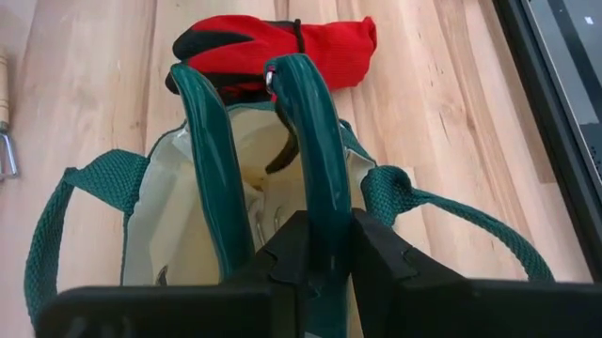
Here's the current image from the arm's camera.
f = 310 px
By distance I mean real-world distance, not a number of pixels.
distance between pixel (x=193, y=94) and pixel (x=71, y=325) - 7.4 cm
pixel (x=501, y=22) observed depth - 33.6 cm
camera depth of pixel (x=71, y=325) - 3.5 cm
